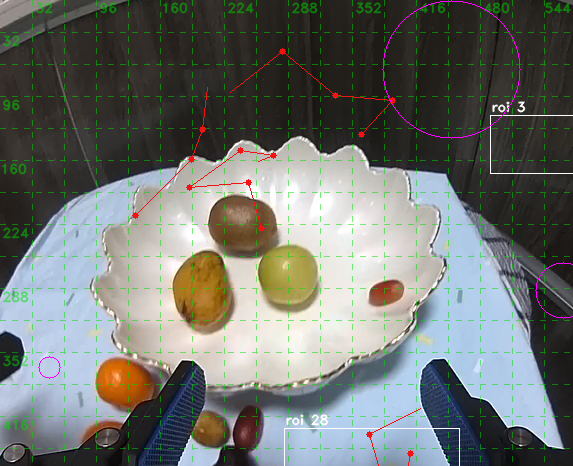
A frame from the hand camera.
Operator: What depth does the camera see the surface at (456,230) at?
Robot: Roughly 339 mm
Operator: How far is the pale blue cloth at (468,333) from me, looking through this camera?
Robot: Roughly 250 mm
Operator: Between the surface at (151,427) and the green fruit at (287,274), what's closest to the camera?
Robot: The surface at (151,427)
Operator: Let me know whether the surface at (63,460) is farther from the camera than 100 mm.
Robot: No
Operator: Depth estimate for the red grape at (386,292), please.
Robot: Roughly 261 mm
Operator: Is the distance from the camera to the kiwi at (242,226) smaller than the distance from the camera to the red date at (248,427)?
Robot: No
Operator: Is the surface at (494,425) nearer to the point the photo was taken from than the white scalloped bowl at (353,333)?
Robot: Yes
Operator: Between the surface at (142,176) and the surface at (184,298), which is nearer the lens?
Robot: The surface at (184,298)
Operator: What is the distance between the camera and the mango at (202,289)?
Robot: Roughly 264 mm
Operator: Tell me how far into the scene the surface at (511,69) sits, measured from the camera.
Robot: Roughly 301 mm
